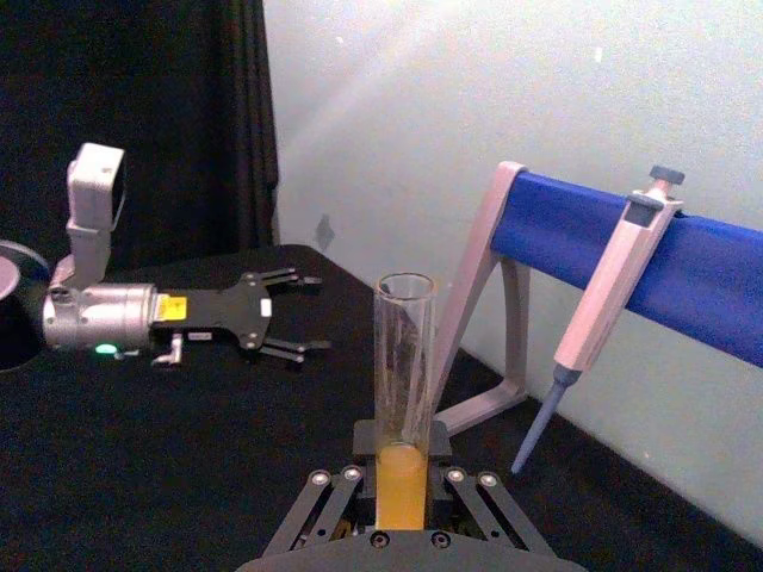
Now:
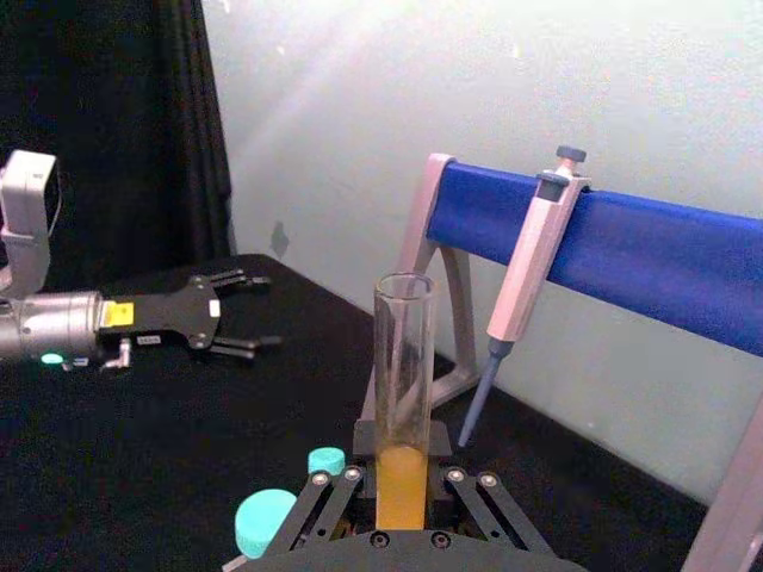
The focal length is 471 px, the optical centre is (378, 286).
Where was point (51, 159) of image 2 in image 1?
[120, 152]
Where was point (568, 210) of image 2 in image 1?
[657, 236]
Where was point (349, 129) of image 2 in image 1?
[407, 127]
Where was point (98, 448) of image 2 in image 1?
[143, 439]
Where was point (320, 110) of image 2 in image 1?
[376, 106]
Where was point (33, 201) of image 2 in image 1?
[101, 196]
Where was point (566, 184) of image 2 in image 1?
[659, 208]
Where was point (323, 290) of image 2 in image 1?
[366, 289]
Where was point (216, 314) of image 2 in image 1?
[267, 313]
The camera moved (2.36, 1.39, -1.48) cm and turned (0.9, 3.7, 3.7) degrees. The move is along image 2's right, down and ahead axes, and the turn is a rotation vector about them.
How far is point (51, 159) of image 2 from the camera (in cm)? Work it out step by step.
Match in image 1: (120, 152)
Lens distortion: small
With the camera's turn undone = (120, 152) rotated by (-0.9, -3.7, -3.7) degrees = (72, 173)
Disparity in x = 72 − 51 = 21 px
Pixels from centre = 72 − 378 = -306 px
Depth = (focal length × move right − pixels from centre × move ahead) ÷ disparity = (471 × 2.36 − (-306) × (-1.48)) ÷ 21 = (1111.56 − 452.88) ÷ 21 = 658.68 ÷ 21 = 31.4 cm
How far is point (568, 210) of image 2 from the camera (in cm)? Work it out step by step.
Match in image 1: (657, 236)
Lens distortion: small
With the camera's turn undone = (657, 236) rotated by (-0.9, -3.7, -3.7) degrees = (614, 229)
Disparity in x = 614 − 568 = 46 px
Pixels from centre = 614 − 378 = 236 px
Depth = (focal length × move right − pixels from centre × move ahead) ÷ disparity = (471 × 2.36 − 236 × (-1.48)) ÷ 46 = (1111.56 − (-349.28)) ÷ 46 = 1460.84 ÷ 46 = 31.8 cm
